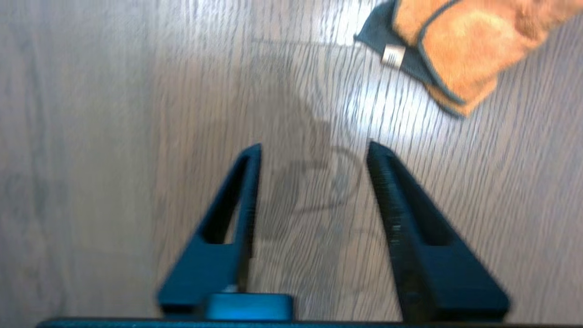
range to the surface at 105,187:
16 in
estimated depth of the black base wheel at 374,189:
Black base wheel not visible
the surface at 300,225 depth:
15 in
